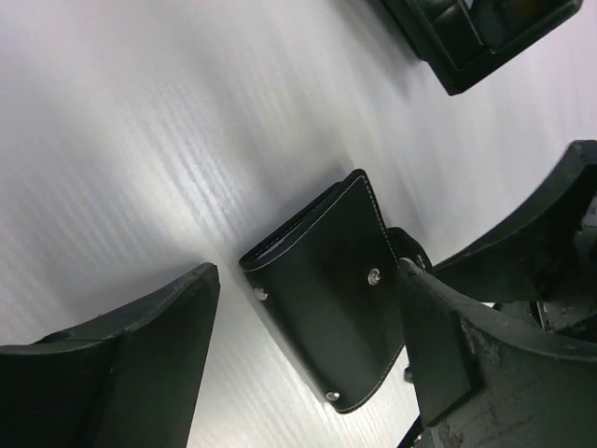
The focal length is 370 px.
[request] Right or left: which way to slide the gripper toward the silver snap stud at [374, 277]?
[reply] Right, no doubt.
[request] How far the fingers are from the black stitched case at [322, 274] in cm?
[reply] 2.3 cm from the fingertips.
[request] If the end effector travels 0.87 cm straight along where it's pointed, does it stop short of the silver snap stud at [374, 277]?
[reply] Yes
